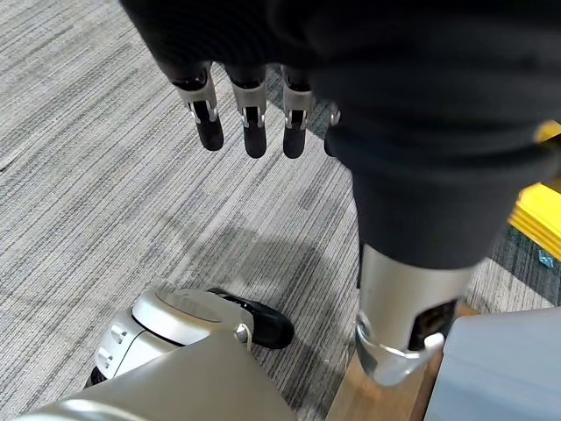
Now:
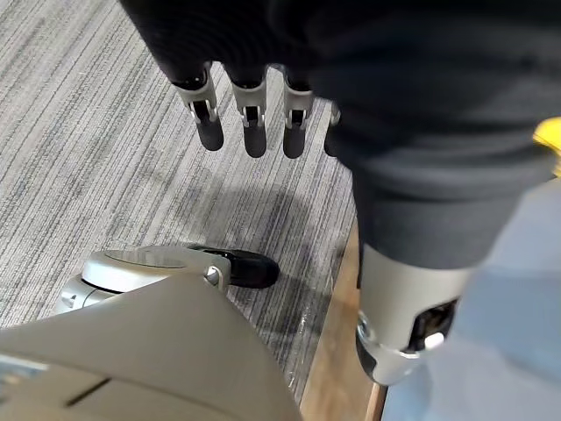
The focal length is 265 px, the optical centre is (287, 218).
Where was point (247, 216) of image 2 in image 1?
[272, 268]
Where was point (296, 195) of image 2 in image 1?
[323, 257]
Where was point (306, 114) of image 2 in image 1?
on the gripper
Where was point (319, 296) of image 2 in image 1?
[331, 372]
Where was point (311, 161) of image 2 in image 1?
[343, 227]
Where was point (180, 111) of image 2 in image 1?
[232, 162]
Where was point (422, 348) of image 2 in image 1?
on the gripper
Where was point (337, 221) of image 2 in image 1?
hidden
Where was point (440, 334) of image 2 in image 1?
on the gripper
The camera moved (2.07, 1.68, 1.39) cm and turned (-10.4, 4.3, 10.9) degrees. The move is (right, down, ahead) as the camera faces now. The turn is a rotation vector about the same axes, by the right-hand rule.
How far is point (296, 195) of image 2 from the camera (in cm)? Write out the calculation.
Match in image 1: (323, 257)
Lens distortion: small
Without the rotation = (323, 257) rotated by (10.4, -4.3, -10.9) degrees = (305, 203)
Disparity in x = 305 - 296 = 9 px, too small to triangulate
Depth by eye ≈ 54.6 cm
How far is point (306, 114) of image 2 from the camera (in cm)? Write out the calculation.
Match in image 1: it moves with the camera, so can't triangulate
Depth by eye ≈ 15.1 cm
